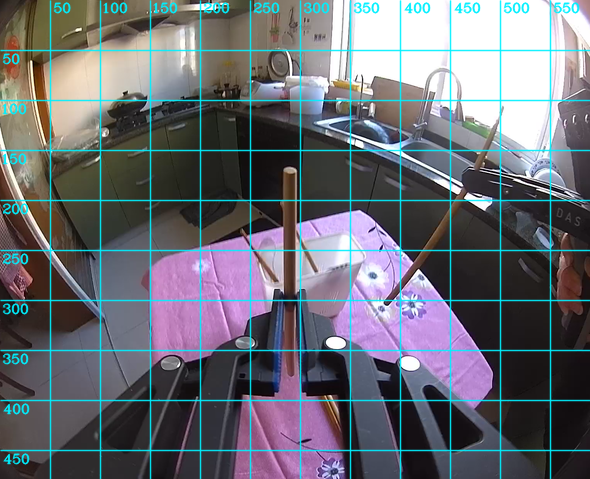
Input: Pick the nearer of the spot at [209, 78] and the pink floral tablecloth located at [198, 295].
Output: pink floral tablecloth located at [198, 295]
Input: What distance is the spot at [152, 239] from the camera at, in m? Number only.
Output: 1.56
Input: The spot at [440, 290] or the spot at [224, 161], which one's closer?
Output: spot at [440, 290]
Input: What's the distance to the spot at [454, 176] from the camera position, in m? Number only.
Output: 0.93
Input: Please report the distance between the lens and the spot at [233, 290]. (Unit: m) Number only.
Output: 0.46
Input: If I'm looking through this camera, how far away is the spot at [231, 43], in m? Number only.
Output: 1.59
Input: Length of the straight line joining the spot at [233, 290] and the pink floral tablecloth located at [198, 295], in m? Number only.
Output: 0.07
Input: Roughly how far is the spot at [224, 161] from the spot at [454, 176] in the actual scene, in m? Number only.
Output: 1.60
